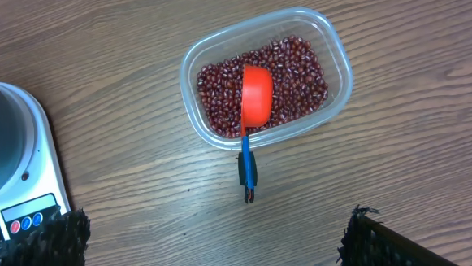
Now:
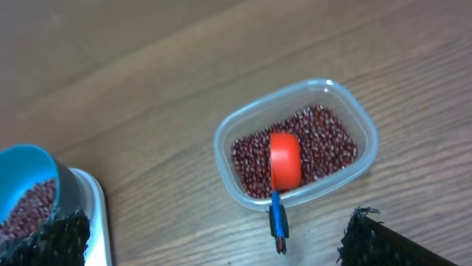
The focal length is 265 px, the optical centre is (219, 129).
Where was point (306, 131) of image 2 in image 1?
[279, 65]
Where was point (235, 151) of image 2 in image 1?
[201, 81]
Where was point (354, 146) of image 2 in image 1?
[325, 88]
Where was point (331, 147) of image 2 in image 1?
[303, 86]
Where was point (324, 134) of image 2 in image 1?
[297, 70]
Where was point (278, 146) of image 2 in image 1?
[251, 82]
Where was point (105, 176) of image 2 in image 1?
[45, 94]
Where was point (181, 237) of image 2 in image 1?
[139, 164]
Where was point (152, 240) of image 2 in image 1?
[107, 166]
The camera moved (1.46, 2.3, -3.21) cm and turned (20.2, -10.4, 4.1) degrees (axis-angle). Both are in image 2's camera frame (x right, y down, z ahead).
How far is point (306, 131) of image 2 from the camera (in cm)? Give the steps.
Match in image 1: (279, 65)
Lens distortion: small
Corrected for the turn = (279, 65) rotated by (-20.2, 10.4, -4.1) degrees = (329, 153)
Shift in x = 329 − 306 = 23 px
Pixels from centre = 329 − 219 = 110 px
Depth = (focal length × move right − pixels from centre × move ahead) / shift = (265 × 1.46 − 110 × (-3.21)) / 23 = (386.9 − (-353.1)) / 23 = 740 / 23 = 32.2 cm
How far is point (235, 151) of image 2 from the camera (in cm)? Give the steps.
Match in image 1: (201, 81)
Lens distortion: small
Corrected for the turn = (201, 81) rotated by (-20.2, 10.4, -4.1) degrees = (250, 175)
Shift in y = 175 − 151 = 24 px
Pixels from centre = 175 − 129 = 46 px
Depth = (focal length × move down − pixels from centre × move ahead) / shift = (265 × 2.3 − 46 × (-3.21)) / 24 = (609.5 − (-147.66)) / 24 = 757.16 / 24 = 31.5 cm
